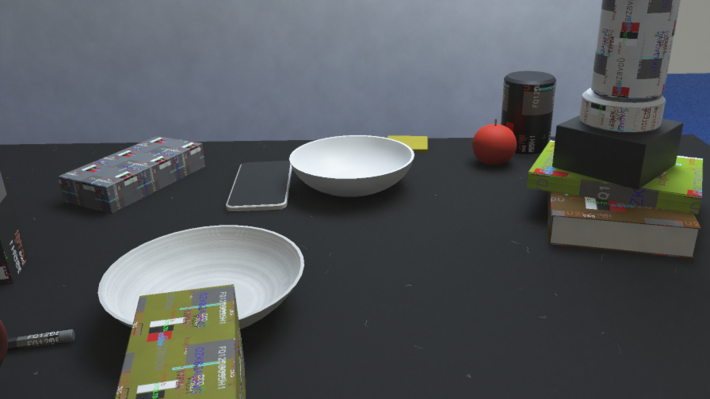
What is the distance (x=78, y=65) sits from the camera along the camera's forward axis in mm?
1224

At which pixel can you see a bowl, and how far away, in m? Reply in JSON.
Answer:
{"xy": [352, 164], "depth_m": 0.868}

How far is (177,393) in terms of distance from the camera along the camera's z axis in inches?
13.90

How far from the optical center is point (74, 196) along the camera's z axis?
2.575 feet

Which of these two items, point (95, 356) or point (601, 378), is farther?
point (95, 356)

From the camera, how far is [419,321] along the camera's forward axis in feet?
1.76

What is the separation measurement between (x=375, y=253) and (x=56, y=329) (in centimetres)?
31.3

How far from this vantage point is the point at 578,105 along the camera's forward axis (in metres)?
1.21

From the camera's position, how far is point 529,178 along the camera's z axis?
27.77 inches

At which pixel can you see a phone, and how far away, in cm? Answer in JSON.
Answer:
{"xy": [261, 187], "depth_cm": 80.6}

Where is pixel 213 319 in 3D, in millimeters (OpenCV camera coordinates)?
(-97, 82, 419)

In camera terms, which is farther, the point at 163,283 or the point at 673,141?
the point at 673,141

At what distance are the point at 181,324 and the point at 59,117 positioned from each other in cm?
102.4

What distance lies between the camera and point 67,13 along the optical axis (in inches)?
46.56

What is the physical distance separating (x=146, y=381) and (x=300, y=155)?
1.655 ft

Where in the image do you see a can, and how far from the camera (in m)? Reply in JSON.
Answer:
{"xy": [620, 114], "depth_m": 0.645}

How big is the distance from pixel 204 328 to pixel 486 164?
56.1cm

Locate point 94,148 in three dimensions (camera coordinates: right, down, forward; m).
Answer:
(-0.425, -0.084, 0.998)

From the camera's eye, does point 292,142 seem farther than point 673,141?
Yes

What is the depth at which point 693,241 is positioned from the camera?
61.6 centimetres
